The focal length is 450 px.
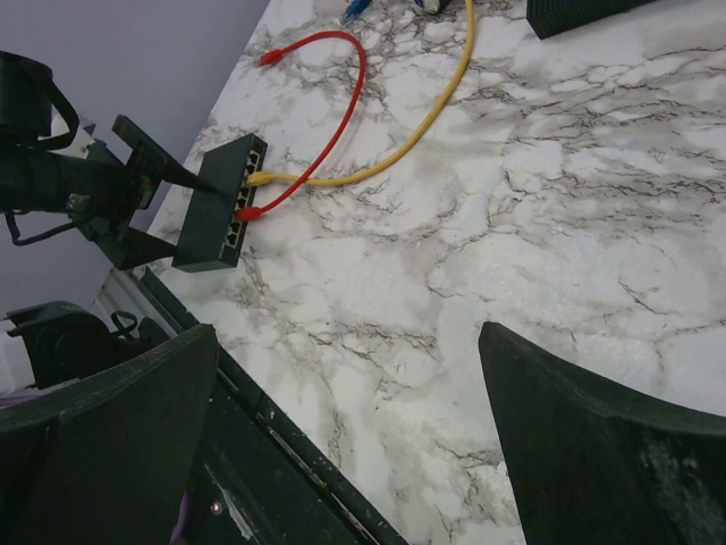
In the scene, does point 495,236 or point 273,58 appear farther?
point 273,58

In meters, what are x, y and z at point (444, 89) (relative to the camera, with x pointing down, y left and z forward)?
(-0.159, -0.067, 0.381)

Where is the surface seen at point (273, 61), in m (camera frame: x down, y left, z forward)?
(-0.287, 0.124, 0.597)

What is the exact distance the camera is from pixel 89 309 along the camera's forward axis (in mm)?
711

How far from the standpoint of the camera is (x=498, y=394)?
0.13m

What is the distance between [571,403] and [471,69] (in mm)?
350

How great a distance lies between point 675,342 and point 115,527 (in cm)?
24.6

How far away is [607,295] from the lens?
0.25 metres

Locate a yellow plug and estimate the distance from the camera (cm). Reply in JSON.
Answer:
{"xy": [260, 178], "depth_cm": 48.9}

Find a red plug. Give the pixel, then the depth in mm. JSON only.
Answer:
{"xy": [247, 214], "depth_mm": 478}

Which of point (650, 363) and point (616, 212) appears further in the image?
point (616, 212)

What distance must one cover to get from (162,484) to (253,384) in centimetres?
31.5

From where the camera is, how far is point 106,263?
2.308ft

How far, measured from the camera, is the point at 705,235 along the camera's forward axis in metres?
0.23

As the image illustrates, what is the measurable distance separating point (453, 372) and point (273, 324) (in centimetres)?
19.2

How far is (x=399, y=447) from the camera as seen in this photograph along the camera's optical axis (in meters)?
0.30

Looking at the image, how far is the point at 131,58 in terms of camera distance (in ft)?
2.07

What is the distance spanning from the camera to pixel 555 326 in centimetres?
26.0
